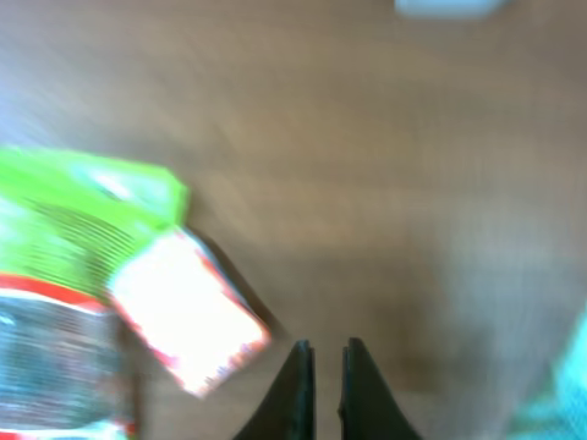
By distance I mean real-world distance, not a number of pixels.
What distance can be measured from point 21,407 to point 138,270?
8.1cm

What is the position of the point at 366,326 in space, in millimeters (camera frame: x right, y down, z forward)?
(48, 70, 255)

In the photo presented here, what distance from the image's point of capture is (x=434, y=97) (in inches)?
10.82

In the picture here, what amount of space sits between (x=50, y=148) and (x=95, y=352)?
117mm

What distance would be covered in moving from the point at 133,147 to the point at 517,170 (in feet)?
0.864

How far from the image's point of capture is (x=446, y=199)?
0.270 m

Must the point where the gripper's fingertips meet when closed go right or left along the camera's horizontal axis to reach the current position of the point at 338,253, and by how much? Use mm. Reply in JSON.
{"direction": "right", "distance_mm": 21}

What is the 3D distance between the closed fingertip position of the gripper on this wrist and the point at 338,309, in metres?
0.161

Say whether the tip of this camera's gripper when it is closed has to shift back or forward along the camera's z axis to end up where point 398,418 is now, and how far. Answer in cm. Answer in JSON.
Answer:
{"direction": "back", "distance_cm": 3.6}

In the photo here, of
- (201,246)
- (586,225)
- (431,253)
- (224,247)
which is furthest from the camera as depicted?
(586,225)

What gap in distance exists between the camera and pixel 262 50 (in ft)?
0.847

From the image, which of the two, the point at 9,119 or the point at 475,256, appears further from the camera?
the point at 475,256

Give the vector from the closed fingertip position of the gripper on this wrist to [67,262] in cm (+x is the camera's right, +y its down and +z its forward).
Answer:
(-10.9, -1.5, 9.3)

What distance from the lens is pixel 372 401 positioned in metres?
0.064

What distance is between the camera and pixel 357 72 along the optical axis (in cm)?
26.7

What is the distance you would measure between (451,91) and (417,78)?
0.028 m

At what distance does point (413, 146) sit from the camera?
10.61 inches

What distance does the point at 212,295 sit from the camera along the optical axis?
0.213m

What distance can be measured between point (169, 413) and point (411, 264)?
0.174 metres

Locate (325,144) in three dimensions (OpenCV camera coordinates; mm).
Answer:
(22, -49, 260)

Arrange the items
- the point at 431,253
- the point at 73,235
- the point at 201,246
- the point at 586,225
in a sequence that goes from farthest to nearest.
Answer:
1. the point at 586,225
2. the point at 431,253
3. the point at 201,246
4. the point at 73,235

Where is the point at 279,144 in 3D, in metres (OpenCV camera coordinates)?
(-0.008, -0.048, 0.255)

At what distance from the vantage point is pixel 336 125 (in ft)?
0.860

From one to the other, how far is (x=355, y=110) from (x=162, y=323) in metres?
0.176

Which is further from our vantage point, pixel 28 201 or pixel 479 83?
pixel 479 83

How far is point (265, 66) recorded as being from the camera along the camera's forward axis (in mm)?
258

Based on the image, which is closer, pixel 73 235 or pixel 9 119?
pixel 73 235
